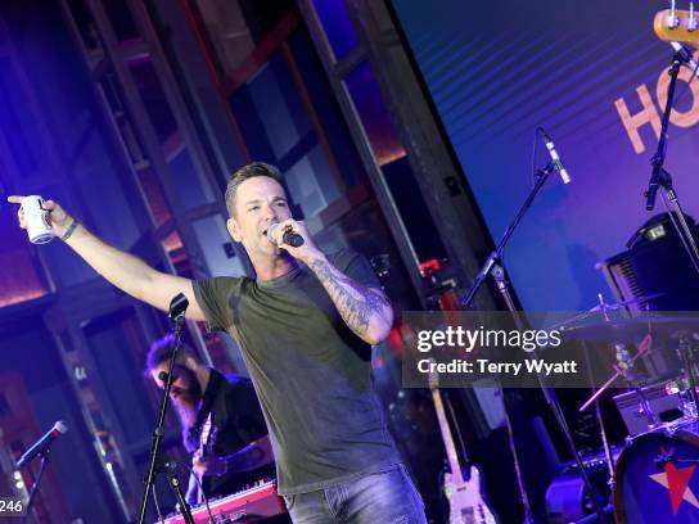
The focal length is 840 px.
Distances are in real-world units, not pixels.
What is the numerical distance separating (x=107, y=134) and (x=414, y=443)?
193 inches

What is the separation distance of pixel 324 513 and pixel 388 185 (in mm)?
3890

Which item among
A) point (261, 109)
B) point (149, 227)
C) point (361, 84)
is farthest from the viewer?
point (149, 227)

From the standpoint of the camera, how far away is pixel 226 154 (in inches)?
294

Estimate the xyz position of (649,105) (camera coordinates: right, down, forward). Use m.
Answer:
(1.58, -0.82, 4.46)

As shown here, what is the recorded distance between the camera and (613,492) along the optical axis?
3967 millimetres

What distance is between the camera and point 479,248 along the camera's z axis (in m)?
5.52

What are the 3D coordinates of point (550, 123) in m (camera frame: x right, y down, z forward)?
(1.19, -0.81, 4.98)

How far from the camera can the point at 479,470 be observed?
202 inches

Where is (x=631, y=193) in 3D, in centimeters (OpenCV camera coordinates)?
(154, -37, 461)

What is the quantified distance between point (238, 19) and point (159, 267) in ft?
8.78

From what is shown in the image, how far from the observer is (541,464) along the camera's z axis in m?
5.37

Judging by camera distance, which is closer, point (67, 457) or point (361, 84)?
point (361, 84)

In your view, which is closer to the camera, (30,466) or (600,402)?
(600,402)

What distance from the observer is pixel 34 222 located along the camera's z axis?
2670 mm

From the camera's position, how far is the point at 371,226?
6.20 metres

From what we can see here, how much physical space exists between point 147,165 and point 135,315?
6.37 ft

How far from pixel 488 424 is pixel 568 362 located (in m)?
0.93

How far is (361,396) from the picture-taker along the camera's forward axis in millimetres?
2324

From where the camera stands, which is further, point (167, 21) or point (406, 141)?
point (167, 21)

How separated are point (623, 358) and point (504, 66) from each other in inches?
77.6

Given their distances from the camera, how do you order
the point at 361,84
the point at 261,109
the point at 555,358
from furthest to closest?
the point at 261,109, the point at 361,84, the point at 555,358

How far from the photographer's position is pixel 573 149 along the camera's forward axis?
484 cm
